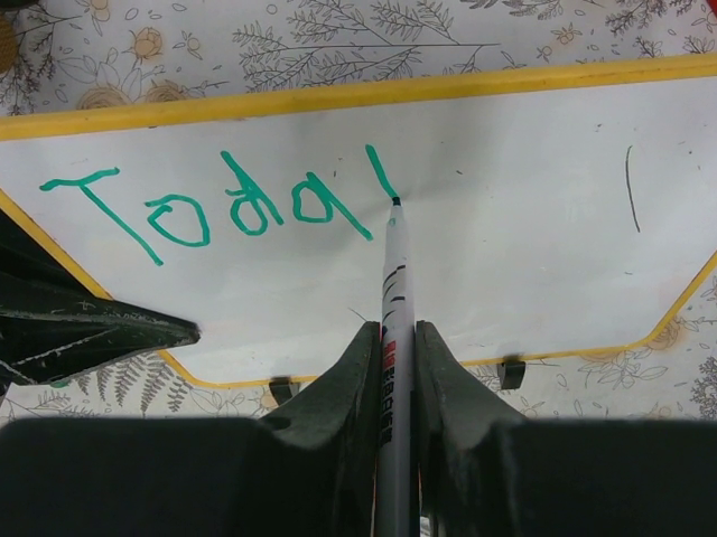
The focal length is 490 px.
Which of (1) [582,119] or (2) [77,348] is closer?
(1) [582,119]

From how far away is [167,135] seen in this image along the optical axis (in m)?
0.16

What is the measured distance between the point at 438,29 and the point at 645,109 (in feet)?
0.62

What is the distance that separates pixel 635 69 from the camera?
14.1cm

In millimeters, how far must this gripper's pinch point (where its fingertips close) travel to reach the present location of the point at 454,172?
61

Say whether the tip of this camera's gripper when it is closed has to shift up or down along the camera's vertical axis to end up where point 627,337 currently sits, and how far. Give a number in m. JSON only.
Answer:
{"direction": "down", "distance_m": 0.023}

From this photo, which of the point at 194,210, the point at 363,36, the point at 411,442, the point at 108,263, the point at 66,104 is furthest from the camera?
the point at 66,104

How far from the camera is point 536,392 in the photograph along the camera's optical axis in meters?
0.34

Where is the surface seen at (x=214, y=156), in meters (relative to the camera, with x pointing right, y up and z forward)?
(-0.047, 0.037, 0.164)

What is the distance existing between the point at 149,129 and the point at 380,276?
111 millimetres

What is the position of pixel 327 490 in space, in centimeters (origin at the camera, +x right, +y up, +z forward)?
(-0.3, -2.3, 5.1)

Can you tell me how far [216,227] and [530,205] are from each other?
12.2 centimetres

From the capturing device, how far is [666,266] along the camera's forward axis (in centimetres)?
22.4

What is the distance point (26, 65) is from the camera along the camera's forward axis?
0.33 meters

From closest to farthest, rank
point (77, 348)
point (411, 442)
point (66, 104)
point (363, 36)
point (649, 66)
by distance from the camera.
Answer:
point (411, 442)
point (649, 66)
point (77, 348)
point (363, 36)
point (66, 104)

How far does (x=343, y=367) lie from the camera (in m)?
0.11

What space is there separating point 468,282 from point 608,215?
69mm

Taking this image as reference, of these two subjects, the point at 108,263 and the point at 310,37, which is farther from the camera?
the point at 310,37

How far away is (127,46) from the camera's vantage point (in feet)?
1.07

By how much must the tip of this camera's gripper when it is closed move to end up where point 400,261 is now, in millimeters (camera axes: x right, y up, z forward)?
(1, 22, 8)

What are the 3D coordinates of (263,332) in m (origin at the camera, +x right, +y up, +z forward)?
(-0.051, -0.035, 0.270)

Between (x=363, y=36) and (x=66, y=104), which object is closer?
(x=363, y=36)

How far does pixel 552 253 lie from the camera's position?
0.21 meters

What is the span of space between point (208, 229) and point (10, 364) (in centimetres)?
12.3

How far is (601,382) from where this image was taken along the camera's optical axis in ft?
1.08

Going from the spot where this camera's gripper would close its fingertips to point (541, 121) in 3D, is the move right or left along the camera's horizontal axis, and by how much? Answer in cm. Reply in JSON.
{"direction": "right", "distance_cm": 4.7}

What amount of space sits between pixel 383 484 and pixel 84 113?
14.0 cm
